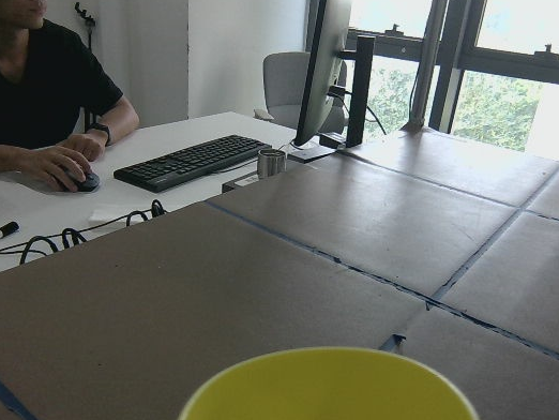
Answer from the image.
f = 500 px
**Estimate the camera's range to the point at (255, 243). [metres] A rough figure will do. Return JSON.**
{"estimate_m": 0.69}

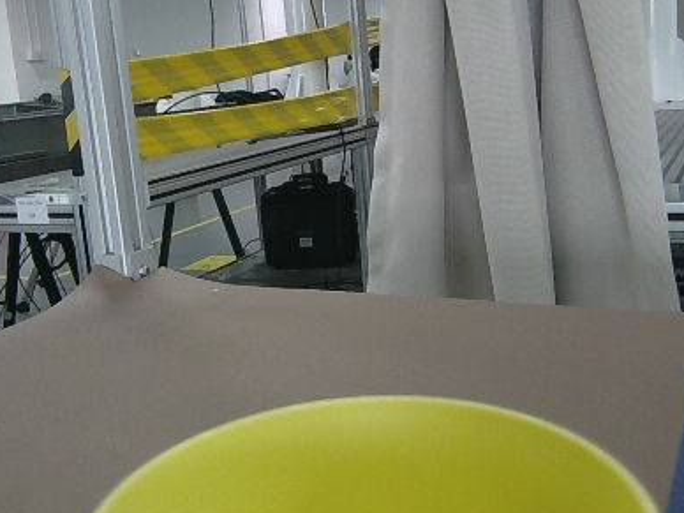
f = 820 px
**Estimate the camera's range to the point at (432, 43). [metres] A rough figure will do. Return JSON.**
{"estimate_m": 1.00}

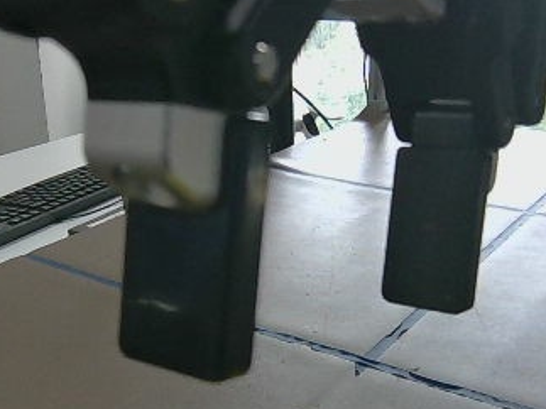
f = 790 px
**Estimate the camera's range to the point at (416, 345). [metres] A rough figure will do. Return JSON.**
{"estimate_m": 0.62}

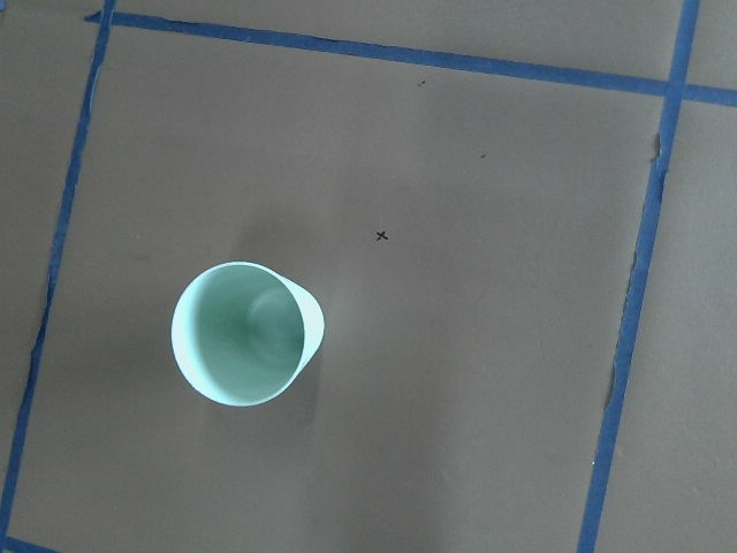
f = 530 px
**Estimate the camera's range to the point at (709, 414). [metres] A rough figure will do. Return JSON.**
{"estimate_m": 0.33}

